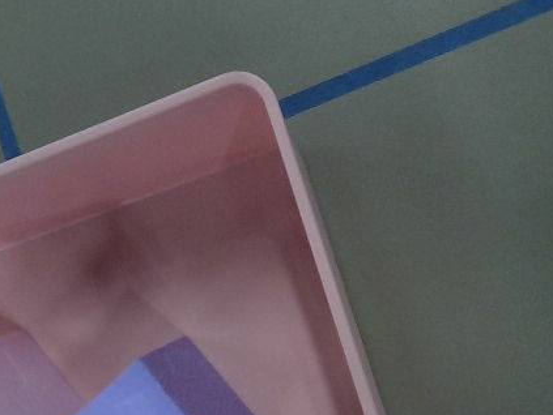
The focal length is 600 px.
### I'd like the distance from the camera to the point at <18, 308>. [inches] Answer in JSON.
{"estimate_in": 13.0}

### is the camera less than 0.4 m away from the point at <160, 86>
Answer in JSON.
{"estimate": true}

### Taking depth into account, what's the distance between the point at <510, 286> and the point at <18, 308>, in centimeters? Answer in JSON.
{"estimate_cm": 25.7}

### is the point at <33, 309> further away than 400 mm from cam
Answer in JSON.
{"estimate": false}

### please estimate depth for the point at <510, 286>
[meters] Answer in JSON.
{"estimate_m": 0.285}

